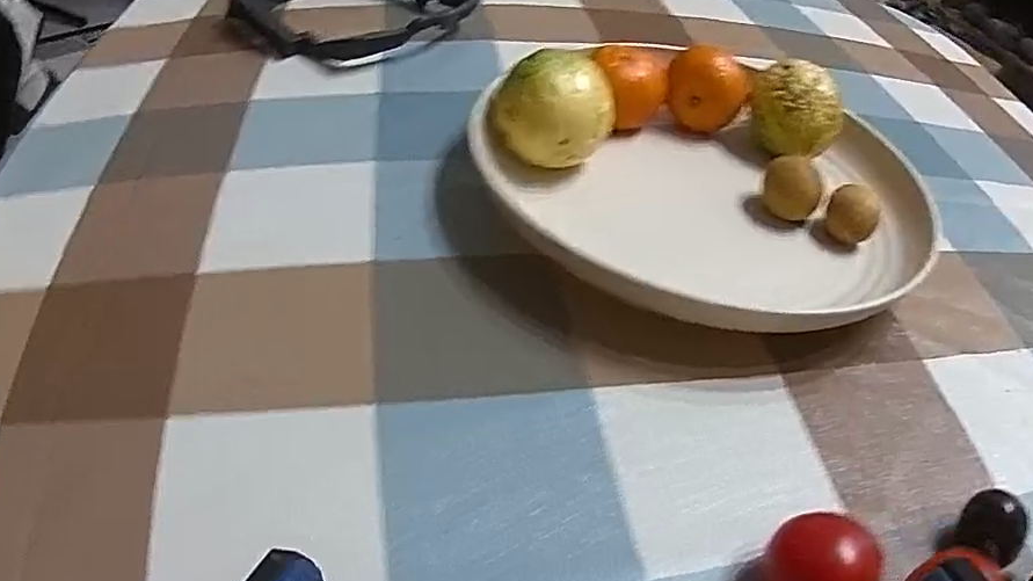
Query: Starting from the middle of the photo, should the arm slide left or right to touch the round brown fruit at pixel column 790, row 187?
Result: right
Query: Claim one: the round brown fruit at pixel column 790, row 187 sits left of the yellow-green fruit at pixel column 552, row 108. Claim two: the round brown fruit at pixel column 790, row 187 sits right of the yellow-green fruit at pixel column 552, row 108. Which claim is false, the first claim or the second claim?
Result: the first claim
